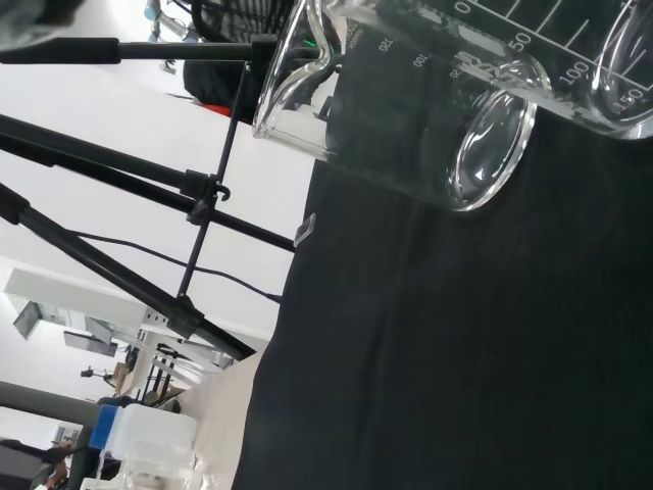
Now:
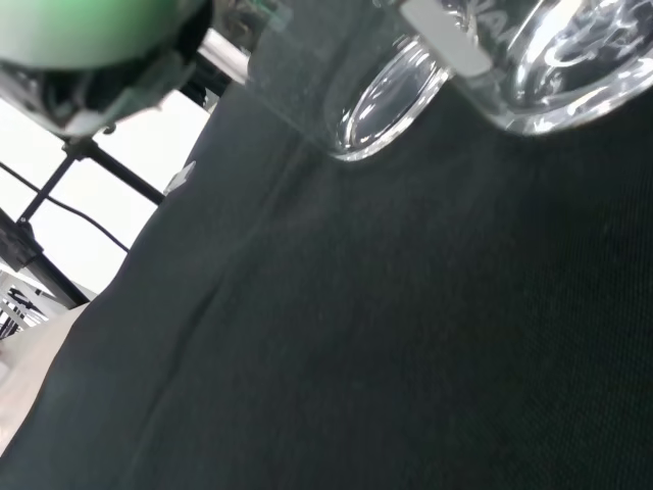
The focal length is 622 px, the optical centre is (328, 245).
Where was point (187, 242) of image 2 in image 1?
[336, 291]
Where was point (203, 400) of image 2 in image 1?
[406, 426]
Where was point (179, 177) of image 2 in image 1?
[304, 229]
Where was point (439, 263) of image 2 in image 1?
[572, 298]
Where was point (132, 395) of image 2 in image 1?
[338, 430]
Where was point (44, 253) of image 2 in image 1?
[205, 318]
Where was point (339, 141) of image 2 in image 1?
[454, 197]
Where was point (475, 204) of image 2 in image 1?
[588, 247]
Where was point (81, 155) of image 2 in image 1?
[206, 224]
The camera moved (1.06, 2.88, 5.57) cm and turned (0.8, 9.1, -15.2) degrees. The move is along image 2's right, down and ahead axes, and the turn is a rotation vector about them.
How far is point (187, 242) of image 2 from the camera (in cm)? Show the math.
Same point in image 1: (336, 291)
Lens distortion: small
With the camera's turn undone = (336, 291) rotated by (-0.8, -9.1, 15.2) degrees = (224, 288)
Disparity in y = 288 - 242 = 46 px
Pixels from centre = 288 - 245 = 43 px
Depth = (focal length × move down - pixels from centre × move ahead) / disparity = (622 × 2.88 - 43 × 5.57) / 46 = (1791.36 - 239.51) / 46 = 1551.85 / 46 = 33.7 cm
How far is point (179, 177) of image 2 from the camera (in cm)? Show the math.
Same point in image 1: (304, 229)
Lens distortion: small
With the camera's turn undone = (304, 229) rotated by (-0.8, -9.1, 15.2) degrees = (209, 218)
Disparity in y = 218 - 177 = 41 px
Pixels from centre = 218 - 245 = -27 px
Depth = (focal length × move down - pixels from centre × move ahead) / disparity = (622 × 2.88 - (-27) × 5.57) / 41 = (1791.36 - (-150.39)) / 41 = 1941.75 / 41 = 47.4 cm
